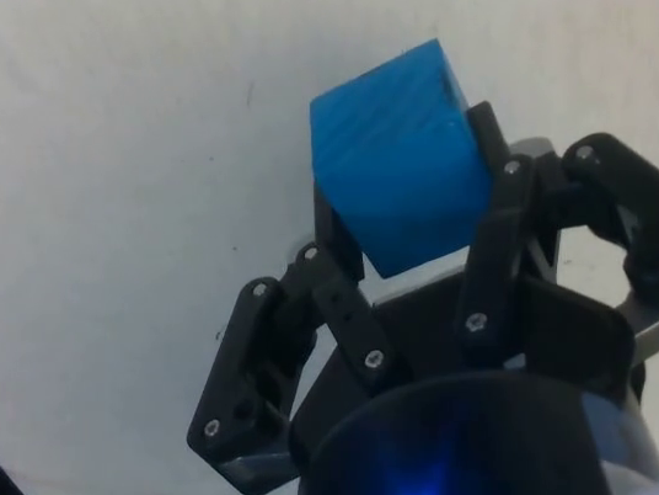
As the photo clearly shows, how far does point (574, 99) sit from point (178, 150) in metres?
0.21

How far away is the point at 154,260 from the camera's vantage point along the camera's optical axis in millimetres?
463

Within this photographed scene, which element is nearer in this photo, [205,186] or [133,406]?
[205,186]

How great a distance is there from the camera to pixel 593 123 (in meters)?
0.39

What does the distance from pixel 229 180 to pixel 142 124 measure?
2.18 inches

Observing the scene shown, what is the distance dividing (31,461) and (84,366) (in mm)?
128

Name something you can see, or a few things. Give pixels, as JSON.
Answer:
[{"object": "blue cube", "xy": [400, 169]}]

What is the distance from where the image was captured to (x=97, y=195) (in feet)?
1.43

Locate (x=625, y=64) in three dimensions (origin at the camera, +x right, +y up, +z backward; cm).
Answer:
(14.4, 8.9, -37.2)

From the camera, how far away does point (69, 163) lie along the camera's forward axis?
42.6cm

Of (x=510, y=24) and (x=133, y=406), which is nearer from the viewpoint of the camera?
(x=510, y=24)

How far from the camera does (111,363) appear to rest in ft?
1.71

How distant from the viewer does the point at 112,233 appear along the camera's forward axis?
1.486 ft

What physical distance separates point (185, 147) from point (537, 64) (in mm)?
189

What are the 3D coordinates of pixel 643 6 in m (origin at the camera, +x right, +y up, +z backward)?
(0.145, 0.111, -0.355)

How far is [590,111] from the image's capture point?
388mm

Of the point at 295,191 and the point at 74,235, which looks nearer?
the point at 295,191

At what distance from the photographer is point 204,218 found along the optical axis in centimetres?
44.2
